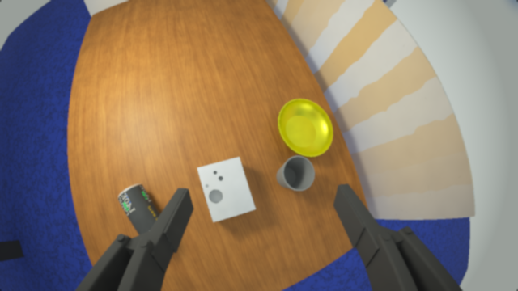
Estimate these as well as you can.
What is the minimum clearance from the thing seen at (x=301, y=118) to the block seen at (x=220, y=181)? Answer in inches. 4.9in.
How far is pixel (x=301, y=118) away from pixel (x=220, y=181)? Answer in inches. 12.1in.
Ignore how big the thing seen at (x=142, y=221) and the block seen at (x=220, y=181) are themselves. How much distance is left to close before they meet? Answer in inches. 4.4in.
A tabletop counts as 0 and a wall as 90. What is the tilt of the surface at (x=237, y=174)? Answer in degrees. 0 deg.
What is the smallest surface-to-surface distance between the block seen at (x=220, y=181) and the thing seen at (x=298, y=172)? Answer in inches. 3.1in.
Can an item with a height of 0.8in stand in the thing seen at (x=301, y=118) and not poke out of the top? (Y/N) Y.
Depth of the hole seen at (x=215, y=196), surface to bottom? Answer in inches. 1.1in.
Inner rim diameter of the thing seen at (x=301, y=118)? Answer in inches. 6.5in.
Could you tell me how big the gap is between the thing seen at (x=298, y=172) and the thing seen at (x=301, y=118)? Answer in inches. 0.9in.
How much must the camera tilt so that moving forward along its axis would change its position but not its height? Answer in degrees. 70 deg.
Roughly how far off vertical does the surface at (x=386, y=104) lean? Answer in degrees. 0 deg.
